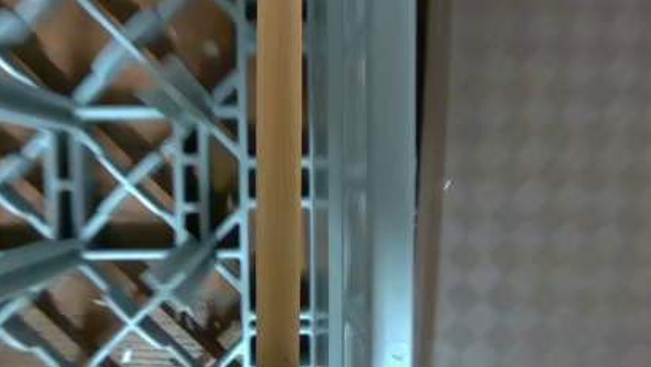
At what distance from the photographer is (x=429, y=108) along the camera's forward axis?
22.1 cm

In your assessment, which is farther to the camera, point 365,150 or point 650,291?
point 650,291

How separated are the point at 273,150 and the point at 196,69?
0.125m

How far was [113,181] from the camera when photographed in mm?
197

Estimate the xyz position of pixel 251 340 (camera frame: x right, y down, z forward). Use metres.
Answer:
(-0.030, 0.064, 0.204)

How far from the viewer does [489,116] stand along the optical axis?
0.225m

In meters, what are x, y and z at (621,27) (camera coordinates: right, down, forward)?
(0.122, -0.064, 0.232)

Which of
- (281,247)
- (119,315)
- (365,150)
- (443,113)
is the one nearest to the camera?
(281,247)

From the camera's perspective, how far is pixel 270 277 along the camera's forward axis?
0.091 metres

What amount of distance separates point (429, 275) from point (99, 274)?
0.136 meters

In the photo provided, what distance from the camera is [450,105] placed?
223mm

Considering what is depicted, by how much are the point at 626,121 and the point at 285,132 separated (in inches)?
7.69

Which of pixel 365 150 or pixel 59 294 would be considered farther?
pixel 59 294

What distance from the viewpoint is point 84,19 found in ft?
0.640

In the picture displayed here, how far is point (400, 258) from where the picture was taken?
0.121 m

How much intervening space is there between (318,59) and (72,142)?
0.099 m

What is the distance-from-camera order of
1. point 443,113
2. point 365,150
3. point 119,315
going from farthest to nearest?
point 443,113 → point 119,315 → point 365,150

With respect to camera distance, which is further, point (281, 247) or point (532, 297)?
point (532, 297)

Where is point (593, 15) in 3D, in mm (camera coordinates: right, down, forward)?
(109, -69, 230)

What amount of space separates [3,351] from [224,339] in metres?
0.093

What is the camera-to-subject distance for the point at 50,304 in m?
0.196

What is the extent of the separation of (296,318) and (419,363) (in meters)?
0.147

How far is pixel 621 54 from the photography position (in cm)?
23.2
